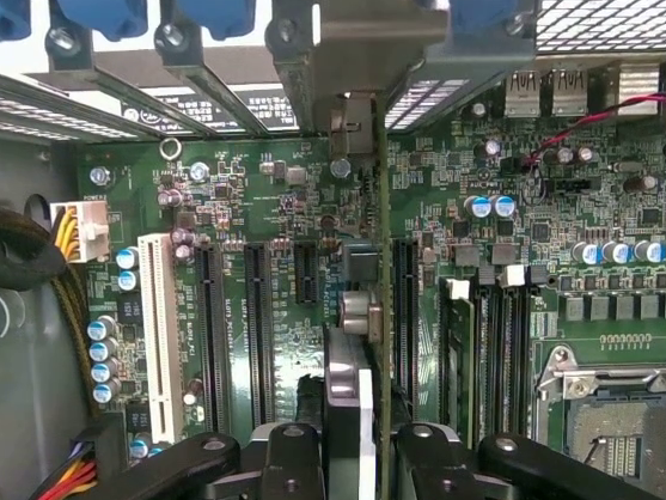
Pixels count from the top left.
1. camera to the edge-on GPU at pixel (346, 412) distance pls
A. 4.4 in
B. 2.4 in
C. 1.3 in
A
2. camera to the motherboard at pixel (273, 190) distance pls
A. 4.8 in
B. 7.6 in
B
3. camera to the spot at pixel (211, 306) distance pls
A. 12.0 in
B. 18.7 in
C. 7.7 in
C
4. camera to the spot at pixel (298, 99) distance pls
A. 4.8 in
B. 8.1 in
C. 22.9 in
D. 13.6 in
A
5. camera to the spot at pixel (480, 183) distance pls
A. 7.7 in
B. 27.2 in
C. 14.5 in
A
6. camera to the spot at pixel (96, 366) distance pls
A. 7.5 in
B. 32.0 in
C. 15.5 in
A
